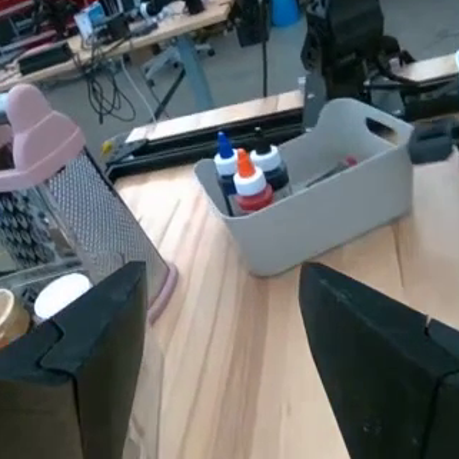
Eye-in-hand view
(1) After a 10 cm push forward along its pointing axis, is the end effector still shy of the small grey bin @ (x=353, y=202)?
Solution: Yes
(2) The grater @ (x=60, y=218) within 40 cm of the fingers' ends?
Solution: Yes
(3) How far to the left or right of where the gripper is pointing is the small grey bin @ (x=353, y=202)?
Solution: Right: 13.9 cm
